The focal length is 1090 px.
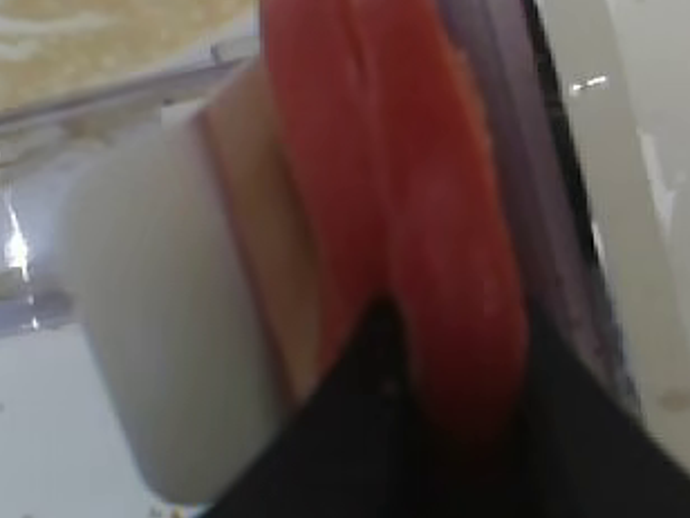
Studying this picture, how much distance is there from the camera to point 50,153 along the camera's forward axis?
17.2 centimetres

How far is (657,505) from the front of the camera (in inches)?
3.05

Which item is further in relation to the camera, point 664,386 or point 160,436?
point 664,386

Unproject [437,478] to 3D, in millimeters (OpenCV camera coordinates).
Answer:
(9, 21, 109)

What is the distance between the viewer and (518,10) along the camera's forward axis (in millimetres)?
150

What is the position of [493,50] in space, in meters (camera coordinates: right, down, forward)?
(0.021, -0.029, 0.153)

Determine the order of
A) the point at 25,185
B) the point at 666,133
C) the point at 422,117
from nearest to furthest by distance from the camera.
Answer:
the point at 422,117
the point at 666,133
the point at 25,185

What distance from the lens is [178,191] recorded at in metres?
0.116

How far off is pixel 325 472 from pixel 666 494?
0.98 inches

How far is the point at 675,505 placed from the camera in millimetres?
77

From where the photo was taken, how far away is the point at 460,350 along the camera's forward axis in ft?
0.333

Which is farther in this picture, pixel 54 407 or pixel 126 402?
pixel 54 407

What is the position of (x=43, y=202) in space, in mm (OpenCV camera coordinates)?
(-46, -9, 176)

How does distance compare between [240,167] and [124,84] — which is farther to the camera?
[124,84]

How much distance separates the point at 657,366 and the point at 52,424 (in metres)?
0.100

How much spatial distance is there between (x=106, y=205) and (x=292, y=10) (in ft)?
0.088

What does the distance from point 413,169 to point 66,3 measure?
3.16 inches

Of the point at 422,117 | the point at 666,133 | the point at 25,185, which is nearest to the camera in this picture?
the point at 422,117

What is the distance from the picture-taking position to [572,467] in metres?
0.083

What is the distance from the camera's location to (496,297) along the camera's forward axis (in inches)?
4.00

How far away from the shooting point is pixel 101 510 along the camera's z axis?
199mm

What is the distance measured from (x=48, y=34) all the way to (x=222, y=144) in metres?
0.060
